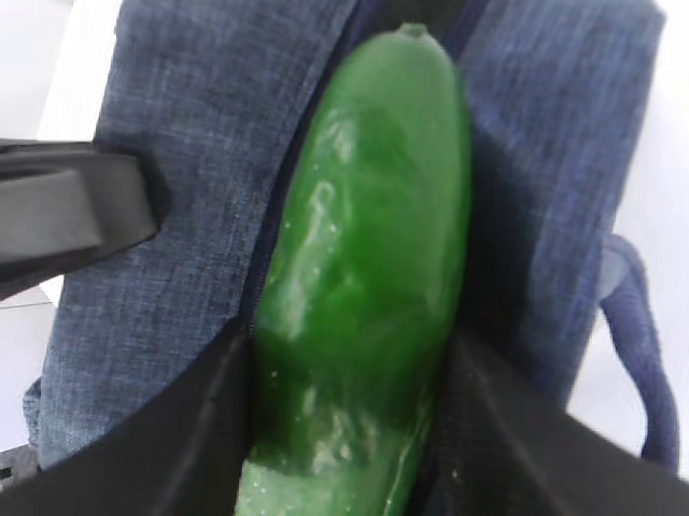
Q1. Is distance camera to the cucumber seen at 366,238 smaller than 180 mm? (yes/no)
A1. yes

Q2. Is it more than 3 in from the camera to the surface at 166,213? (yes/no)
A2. yes

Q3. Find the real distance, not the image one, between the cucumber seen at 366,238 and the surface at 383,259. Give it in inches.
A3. Roughly 0.2 in.

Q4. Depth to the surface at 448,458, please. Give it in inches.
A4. That's 4.0 in.

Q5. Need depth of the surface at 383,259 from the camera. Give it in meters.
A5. 0.086 m.

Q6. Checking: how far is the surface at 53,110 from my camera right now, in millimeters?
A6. 577 mm.

